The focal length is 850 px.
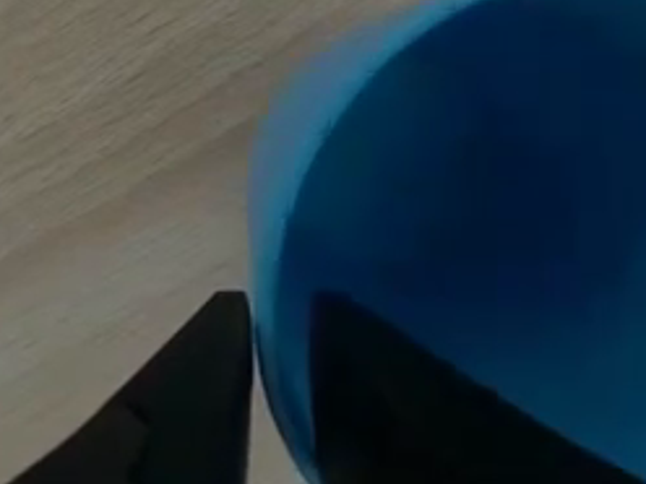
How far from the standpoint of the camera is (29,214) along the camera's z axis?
0.189 meters

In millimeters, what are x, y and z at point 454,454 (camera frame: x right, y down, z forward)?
(10, 16, 68)

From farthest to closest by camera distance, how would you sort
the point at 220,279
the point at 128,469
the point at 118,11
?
the point at 220,279, the point at 118,11, the point at 128,469

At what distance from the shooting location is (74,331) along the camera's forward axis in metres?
0.198

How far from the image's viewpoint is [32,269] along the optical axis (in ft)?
0.630

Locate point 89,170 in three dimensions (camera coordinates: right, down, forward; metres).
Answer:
(-0.054, -0.016, 0.189)

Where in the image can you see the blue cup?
(600, 214)

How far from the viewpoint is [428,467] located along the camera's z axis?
68 millimetres

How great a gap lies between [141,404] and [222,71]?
0.419 feet

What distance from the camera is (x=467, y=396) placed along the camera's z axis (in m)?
0.078

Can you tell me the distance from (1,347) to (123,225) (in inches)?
1.66

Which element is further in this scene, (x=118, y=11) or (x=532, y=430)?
(x=118, y=11)

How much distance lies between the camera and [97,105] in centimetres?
18.6

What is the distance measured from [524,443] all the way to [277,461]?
153mm

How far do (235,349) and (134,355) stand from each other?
0.399 feet

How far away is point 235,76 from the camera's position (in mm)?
190

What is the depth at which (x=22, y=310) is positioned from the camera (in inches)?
7.64
